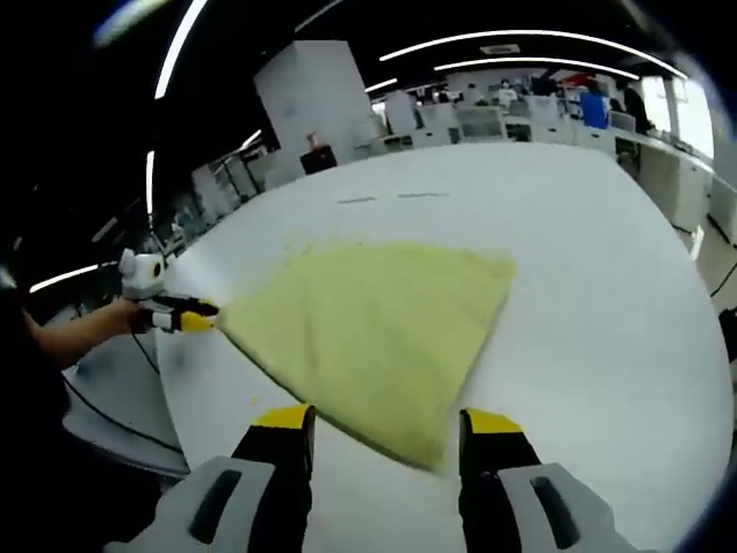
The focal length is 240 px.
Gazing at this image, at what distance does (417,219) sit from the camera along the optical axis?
0.37 meters

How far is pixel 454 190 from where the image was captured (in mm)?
424

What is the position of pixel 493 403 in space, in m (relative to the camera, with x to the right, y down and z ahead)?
(0.072, 0.070, 0.136)

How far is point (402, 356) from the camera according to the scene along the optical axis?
0.19 meters

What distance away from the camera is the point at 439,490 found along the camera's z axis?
0.346ft

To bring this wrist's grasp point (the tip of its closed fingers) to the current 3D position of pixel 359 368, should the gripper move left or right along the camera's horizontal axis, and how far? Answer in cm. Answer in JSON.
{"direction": "left", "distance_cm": 2.9}

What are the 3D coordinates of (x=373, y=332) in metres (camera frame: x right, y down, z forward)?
(-0.007, 0.033, 0.218)

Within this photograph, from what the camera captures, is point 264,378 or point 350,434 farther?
point 264,378

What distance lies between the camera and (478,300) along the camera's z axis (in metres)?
0.20

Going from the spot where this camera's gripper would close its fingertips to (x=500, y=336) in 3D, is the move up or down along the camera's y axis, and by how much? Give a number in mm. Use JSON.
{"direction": "up", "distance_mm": 24}

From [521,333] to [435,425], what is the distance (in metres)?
0.10

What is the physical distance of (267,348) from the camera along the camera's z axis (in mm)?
246

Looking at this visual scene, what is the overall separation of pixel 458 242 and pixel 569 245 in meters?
0.14

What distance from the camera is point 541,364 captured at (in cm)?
14.1

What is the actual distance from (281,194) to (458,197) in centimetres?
113.6

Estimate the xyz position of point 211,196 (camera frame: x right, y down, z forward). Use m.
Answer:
(-3.898, -2.280, 4.257)

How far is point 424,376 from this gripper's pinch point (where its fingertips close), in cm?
4.6

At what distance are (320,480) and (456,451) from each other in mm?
92

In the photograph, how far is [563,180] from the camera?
1.146ft

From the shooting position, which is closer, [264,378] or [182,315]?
[264,378]

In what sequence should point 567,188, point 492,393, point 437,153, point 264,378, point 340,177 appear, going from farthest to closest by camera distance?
point 340,177 → point 437,153 → point 567,188 → point 264,378 → point 492,393

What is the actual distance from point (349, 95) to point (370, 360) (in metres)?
3.54

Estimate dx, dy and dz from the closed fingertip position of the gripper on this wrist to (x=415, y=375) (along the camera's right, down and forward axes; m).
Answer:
(0.013, 0.003, 0.045)

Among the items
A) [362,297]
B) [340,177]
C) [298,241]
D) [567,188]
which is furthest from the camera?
[340,177]

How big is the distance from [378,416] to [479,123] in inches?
91.72

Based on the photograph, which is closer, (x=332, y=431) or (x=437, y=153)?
(x=332, y=431)

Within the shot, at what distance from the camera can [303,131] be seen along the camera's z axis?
251.1cm
